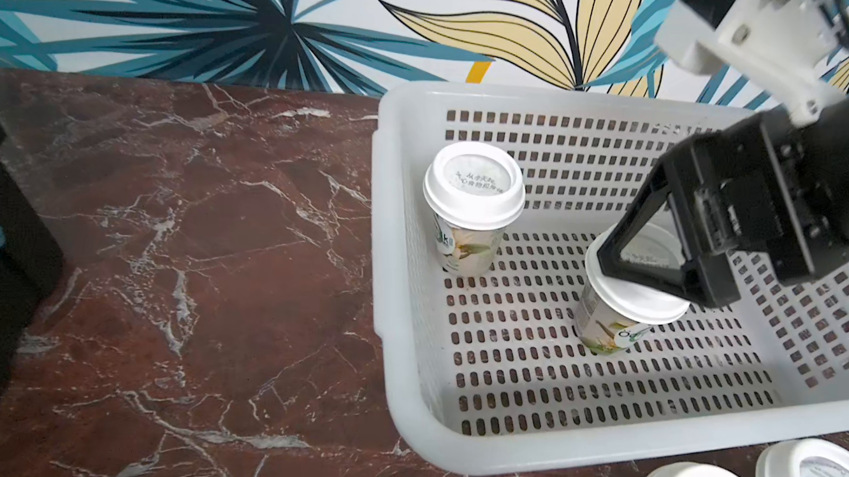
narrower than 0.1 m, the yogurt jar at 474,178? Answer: Yes
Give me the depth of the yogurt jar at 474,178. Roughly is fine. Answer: 31 cm
